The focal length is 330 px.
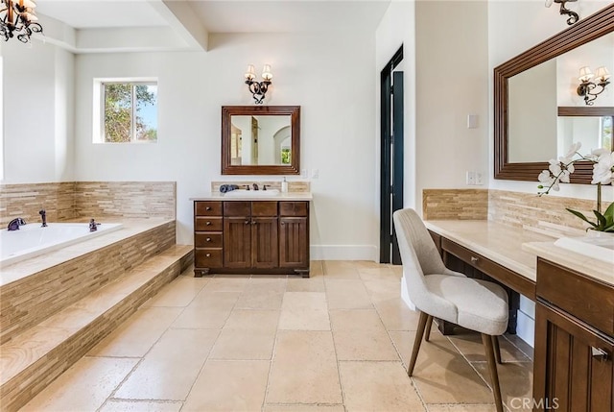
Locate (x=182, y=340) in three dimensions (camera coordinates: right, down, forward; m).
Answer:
(-0.86, 0.93, 2.30)

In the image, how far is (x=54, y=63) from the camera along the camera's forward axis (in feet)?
13.2

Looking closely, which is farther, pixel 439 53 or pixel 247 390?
pixel 439 53

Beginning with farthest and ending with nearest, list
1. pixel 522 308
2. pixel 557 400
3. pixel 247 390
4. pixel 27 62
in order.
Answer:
pixel 27 62 > pixel 522 308 > pixel 247 390 > pixel 557 400

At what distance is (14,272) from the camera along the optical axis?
2.10 meters

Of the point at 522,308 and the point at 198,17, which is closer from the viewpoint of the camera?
the point at 522,308

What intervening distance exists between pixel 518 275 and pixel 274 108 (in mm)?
3429

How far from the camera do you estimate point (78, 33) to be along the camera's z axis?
4.13 m

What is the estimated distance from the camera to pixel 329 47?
4.25 meters

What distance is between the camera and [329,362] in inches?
80.2

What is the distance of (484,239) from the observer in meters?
2.01

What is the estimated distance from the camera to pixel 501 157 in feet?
8.42

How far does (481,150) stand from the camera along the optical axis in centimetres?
274

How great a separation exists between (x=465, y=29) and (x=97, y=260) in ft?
11.7

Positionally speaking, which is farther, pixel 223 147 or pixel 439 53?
pixel 223 147

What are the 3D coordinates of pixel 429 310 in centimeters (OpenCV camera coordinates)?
(66, 56, 179)

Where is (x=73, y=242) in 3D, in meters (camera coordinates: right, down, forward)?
(-2.02, 0.31, 2.87)

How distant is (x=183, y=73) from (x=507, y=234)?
4068 mm

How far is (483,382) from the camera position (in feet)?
6.02

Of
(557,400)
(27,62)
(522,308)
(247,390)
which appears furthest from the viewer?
(27,62)

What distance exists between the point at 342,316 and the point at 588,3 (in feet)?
8.25

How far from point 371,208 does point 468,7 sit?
240 cm

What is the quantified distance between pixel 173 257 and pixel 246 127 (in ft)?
6.03
